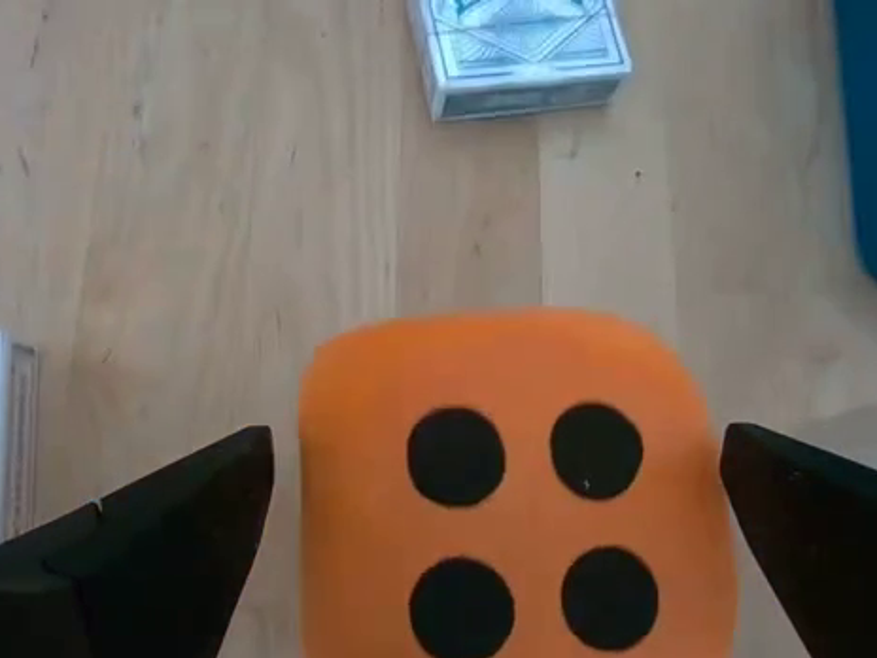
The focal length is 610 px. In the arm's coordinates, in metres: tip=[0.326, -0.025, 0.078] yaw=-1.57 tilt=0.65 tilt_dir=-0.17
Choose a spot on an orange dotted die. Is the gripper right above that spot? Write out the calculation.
Orange dotted die: pixel (516, 520)
Going straight down, the gripper lands at: (490, 450)
Offset right in the image ≈ 0.005 m
Offset up in the image ≈ -0.013 m
Image right, in the arm's axes = (cos(yaw), sin(yaw)) = (cos(-1.57), sin(-1.57)) = (0.001, -1.000)
Image up, in the arm's axes = (-sin(yaw), cos(yaw)) = (1.000, 0.001)
Move = offset right · image right + offset up · image up = 0.005 · (0.001, -1.000) + (-0.013) · (1.000, 0.001) = (-0.013, -0.005) m
New position = tip + move = (0.326, -0.025) + (-0.013, -0.005) = (0.313, -0.030) m
Distance to move = √((-0.013)² + (-0.005)²) = 0.014 m
Lined up (within 0.02 m)? 0.014 < 0.02, so yes
